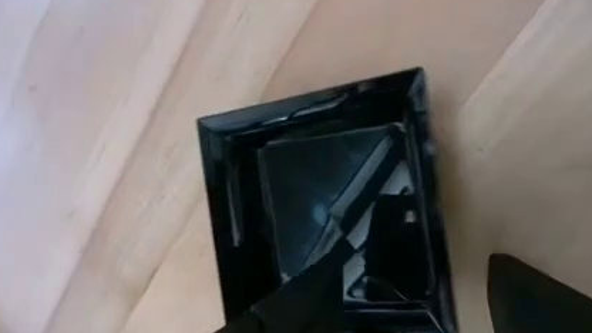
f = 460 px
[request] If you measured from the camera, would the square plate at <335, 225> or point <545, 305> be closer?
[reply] Point <545, 305> is closer to the camera.
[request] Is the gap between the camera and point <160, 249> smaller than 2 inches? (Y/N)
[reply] N
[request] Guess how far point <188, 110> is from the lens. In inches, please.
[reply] It's roughly 5.7 inches from the lens.
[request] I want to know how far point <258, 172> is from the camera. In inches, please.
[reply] 5.0 inches, roughly.
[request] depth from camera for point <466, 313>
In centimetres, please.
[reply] Roughly 10.5 centimetres from the viewpoint.
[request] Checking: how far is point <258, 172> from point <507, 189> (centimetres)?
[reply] About 6.4 centimetres, straight-line.
